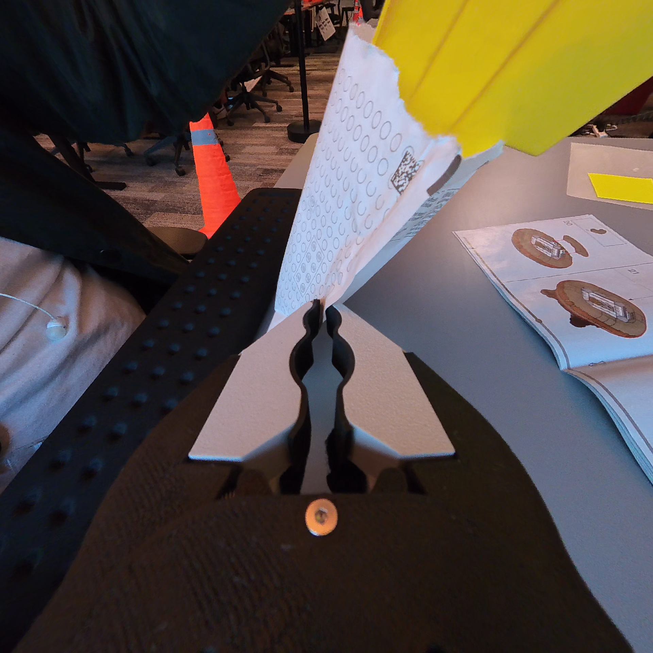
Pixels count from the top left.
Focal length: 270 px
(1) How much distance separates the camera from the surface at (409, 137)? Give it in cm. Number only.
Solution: 8.7
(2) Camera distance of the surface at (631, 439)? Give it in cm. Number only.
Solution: 17.2
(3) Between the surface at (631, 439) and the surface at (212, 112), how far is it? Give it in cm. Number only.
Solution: 380.6
